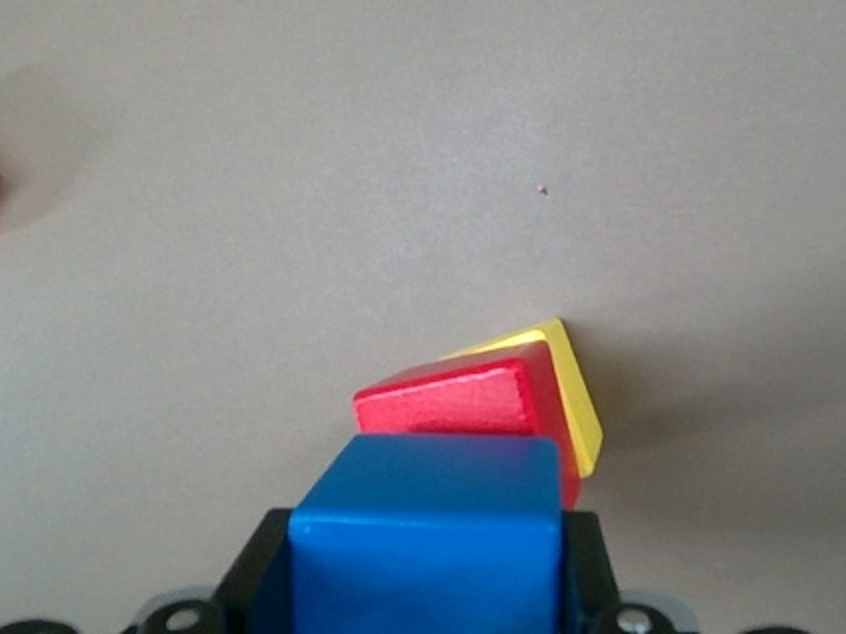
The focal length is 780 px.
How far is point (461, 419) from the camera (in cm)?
19.3
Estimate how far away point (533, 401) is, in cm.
19.1
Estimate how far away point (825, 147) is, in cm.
27.4
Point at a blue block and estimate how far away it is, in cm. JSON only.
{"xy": [427, 539], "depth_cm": 13.4}
